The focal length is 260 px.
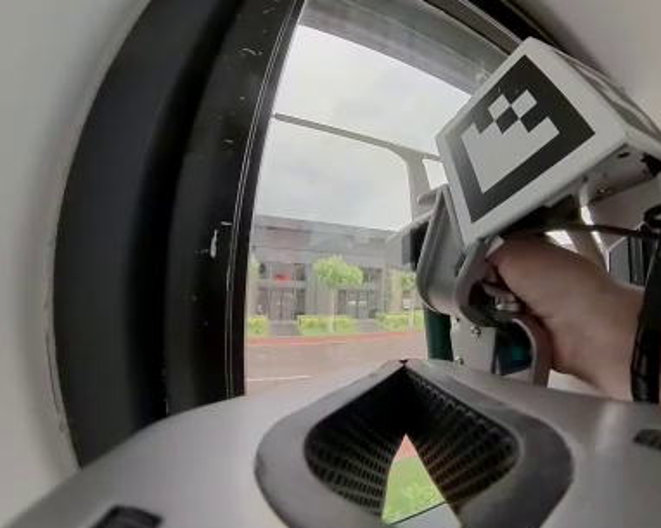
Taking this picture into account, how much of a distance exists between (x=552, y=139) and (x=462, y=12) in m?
0.45

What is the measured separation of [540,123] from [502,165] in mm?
23

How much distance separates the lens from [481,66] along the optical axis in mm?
326

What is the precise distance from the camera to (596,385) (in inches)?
3.29

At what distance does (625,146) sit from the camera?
0.139ft

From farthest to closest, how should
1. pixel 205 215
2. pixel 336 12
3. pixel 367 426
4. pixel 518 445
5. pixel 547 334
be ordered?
1. pixel 336 12
2. pixel 205 215
3. pixel 547 334
4. pixel 367 426
5. pixel 518 445

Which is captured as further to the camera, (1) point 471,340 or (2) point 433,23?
(2) point 433,23

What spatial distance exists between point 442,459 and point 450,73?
46.6 cm

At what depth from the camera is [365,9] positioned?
0.879ft

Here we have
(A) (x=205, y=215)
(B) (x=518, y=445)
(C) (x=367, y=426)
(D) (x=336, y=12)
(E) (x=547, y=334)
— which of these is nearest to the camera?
(B) (x=518, y=445)

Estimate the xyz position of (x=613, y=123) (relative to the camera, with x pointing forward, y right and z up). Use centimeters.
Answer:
(4.3, 8.4, 4.2)

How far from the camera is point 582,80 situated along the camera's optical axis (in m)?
0.05

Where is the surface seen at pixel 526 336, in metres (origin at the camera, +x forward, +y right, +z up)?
(0.103, 0.093, -0.039)

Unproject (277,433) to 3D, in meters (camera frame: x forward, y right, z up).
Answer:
(0.053, -0.013, -0.036)

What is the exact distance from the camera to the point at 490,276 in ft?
0.38

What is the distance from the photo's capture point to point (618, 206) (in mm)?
80

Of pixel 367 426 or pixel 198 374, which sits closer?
pixel 367 426

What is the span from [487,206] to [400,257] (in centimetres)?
8.3

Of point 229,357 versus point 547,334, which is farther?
point 229,357

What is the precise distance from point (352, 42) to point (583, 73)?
0.32m

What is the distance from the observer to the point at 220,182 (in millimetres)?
135

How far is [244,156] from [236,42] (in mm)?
79

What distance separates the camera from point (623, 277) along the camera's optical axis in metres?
0.38
